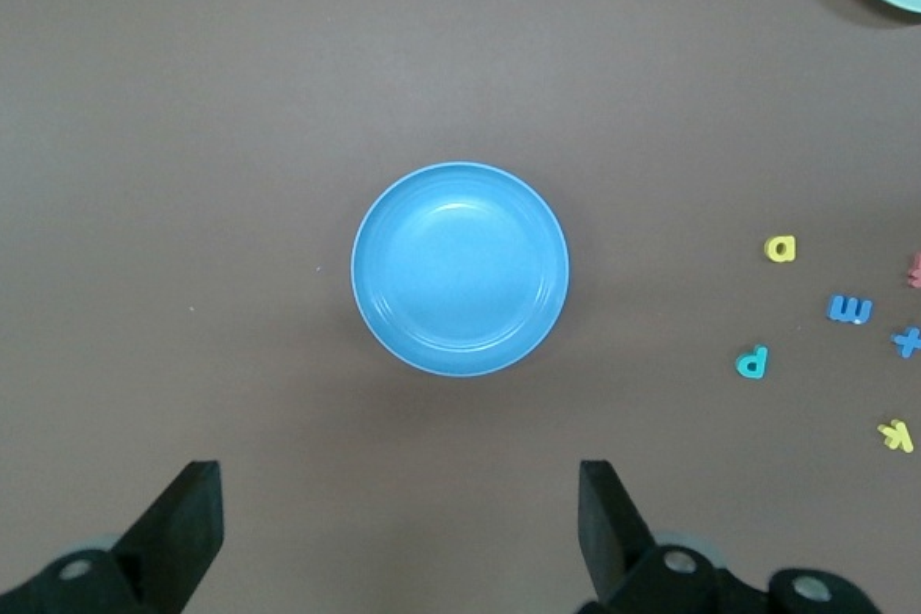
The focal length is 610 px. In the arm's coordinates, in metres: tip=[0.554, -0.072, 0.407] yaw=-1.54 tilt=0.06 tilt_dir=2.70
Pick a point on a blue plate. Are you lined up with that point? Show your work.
Blue plate: pixel (458, 252)
Going straight down, the gripper lands at: (441, 248)
Error right in the picture ≈ 0.015 m
Error up in the picture ≈ -0.004 m
Picture right, in the arm's axes = (cos(yaw), sin(yaw)) = (cos(-1.54), sin(-1.54)) = (0.031, -1.000)
Picture up, in the arm's axes = (-sin(yaw), cos(yaw)) = (1.000, 0.031)
Move = error right · picture right + error up · picture up = 0.015 · (0.031, -1.000) + (-0.004) · (1.000, 0.031) = (-0.004, -0.015) m
Target = tip + move = (0.554, -0.072) + (-0.004, -0.015) = (0.550, -0.087) m
Length of the move = √((-0.004)² + (-0.015)²) = 0.016 m
Lined up (within 0.02 m)? 0.016 < 0.02, so yes
